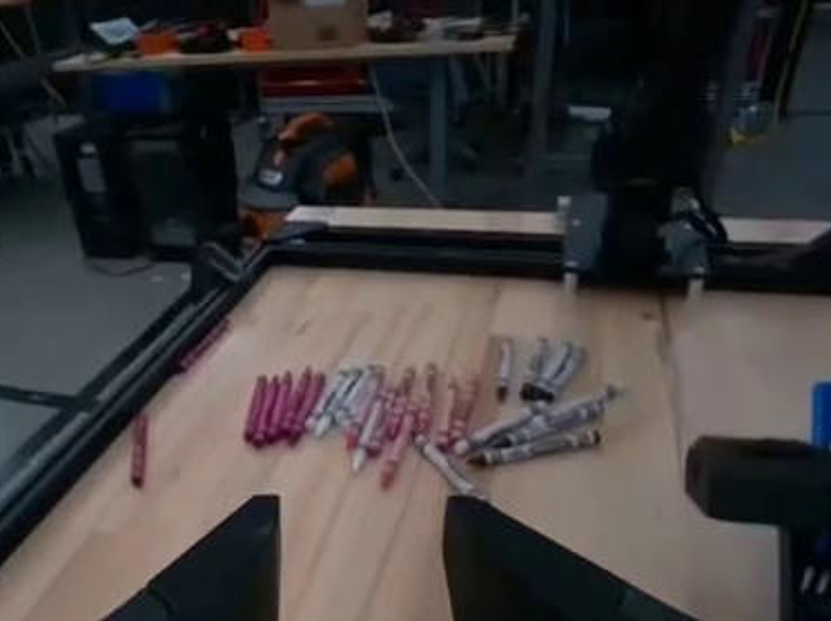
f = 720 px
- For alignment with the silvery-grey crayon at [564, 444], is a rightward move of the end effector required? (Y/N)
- Y
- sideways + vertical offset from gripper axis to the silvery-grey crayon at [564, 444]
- Go 6 inches to the right and 5 inches down.
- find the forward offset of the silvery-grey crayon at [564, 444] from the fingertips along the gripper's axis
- Something like 14 inches.
